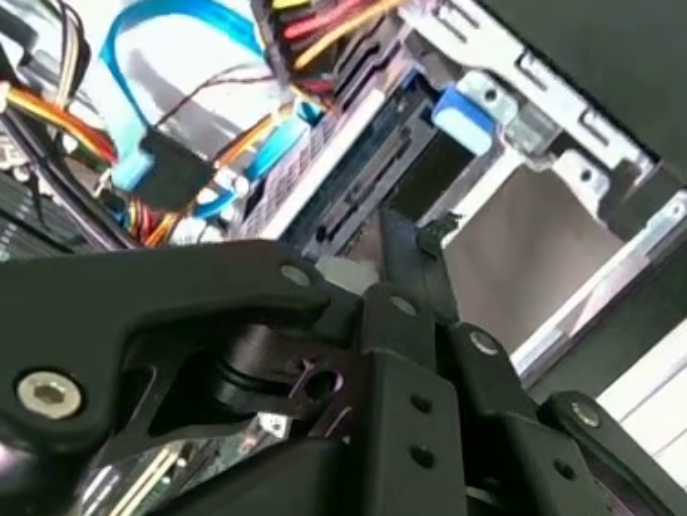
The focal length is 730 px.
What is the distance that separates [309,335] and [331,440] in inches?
0.93

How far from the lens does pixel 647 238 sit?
0.644 feet

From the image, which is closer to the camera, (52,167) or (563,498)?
(563,498)

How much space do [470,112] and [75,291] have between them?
0.128m

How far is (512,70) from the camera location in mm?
174

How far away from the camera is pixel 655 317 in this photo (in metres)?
0.200

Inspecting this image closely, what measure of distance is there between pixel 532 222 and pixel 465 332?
0.175 meters

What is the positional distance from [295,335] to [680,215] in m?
0.131

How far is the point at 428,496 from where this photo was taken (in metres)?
0.076

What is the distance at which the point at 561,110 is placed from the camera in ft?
0.588

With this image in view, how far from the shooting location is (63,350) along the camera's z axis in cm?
7.6

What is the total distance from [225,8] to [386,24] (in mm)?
68

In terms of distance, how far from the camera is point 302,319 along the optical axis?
0.112 m

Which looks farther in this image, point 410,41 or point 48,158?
point 48,158

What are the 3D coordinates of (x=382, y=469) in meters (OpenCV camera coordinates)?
(0.004, 0.023, 0.077)

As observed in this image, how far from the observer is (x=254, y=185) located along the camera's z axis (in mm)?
277

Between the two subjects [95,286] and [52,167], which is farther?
[52,167]

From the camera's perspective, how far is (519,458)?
94 mm

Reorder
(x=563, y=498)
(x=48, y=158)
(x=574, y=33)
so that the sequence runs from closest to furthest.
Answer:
1. (x=563, y=498)
2. (x=574, y=33)
3. (x=48, y=158)

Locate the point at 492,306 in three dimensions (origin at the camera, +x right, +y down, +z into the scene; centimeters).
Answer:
(5.9, 2.0, 28.9)

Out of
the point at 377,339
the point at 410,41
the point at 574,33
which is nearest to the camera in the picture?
the point at 377,339

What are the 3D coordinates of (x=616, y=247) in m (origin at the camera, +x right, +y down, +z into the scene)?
(0.075, -0.003, 0.200)

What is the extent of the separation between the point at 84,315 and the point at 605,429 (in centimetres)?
8.3
